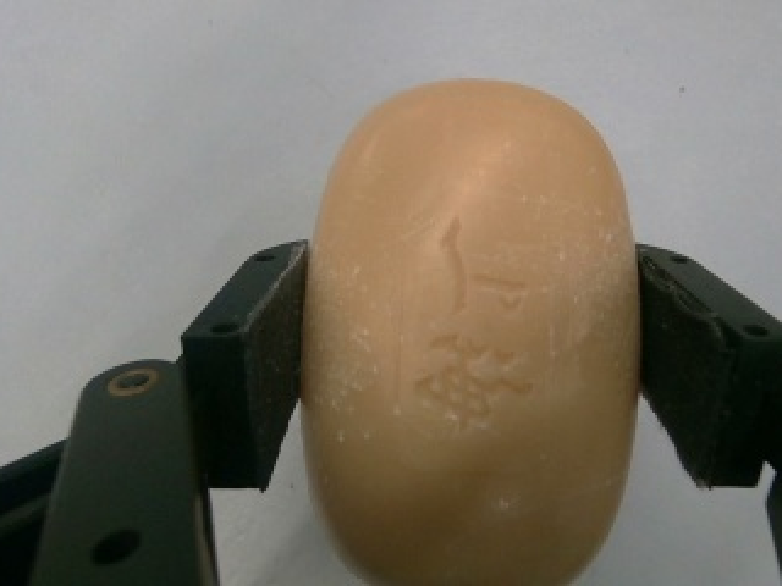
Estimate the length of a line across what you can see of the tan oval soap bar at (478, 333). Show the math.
Actual size ≈ 5.7 cm
Opposite edges: (304, 333), (639, 333)
Size in pixels = 639 - 304 = 335 px
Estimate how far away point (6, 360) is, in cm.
14.3
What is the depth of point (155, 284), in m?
0.147
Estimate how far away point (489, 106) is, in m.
0.092
